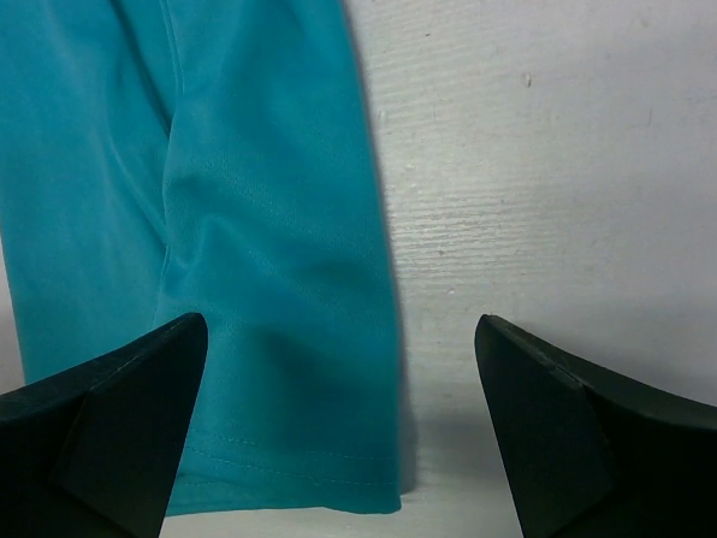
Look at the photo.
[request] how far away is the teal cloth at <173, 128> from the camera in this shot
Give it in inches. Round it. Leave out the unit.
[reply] 8
